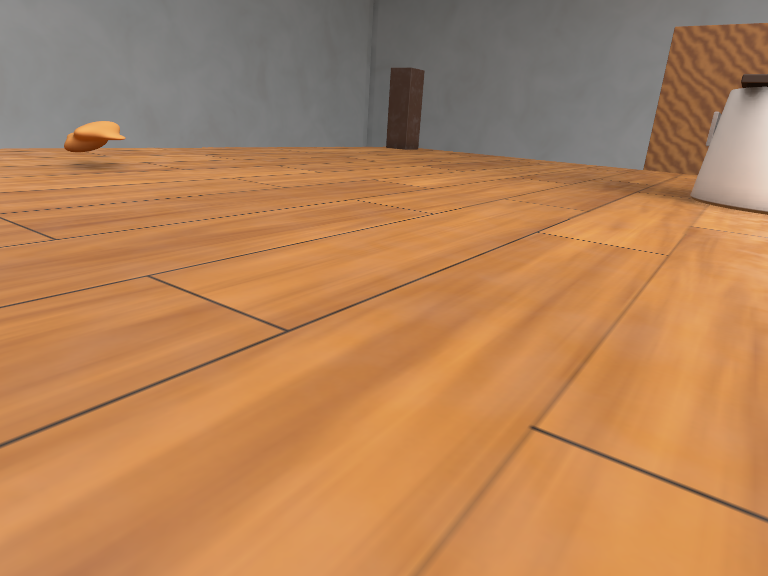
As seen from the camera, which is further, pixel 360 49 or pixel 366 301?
pixel 360 49

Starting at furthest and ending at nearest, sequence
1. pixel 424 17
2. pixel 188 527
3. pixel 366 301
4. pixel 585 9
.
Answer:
pixel 424 17 > pixel 585 9 > pixel 366 301 > pixel 188 527

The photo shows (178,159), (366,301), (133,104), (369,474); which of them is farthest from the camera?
(133,104)

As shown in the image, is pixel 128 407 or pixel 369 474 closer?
pixel 369 474

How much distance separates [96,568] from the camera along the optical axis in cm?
11.1

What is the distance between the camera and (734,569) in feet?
0.400

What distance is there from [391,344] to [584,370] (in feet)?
0.282

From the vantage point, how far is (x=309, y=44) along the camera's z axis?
4467 millimetres

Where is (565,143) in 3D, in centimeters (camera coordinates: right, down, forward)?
(154.3, -122.8, 425.7)

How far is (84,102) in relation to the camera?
10.191 feet

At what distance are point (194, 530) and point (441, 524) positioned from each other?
0.062 m

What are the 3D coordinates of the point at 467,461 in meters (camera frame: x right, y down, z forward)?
(0.026, 0.054, 0.155)

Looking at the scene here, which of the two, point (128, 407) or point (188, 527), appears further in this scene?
point (128, 407)

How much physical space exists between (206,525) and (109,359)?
4.19 inches

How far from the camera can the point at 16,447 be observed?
148 mm

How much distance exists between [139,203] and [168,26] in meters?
3.567

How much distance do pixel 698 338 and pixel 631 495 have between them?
0.154 meters

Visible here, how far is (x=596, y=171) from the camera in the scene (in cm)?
139.3

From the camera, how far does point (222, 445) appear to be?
0.508 ft

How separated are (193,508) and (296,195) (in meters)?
0.545

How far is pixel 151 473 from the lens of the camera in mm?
141

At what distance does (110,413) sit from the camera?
0.548 ft

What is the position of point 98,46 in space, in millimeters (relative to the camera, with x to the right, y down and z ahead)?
(-1765, -1493, 3097)
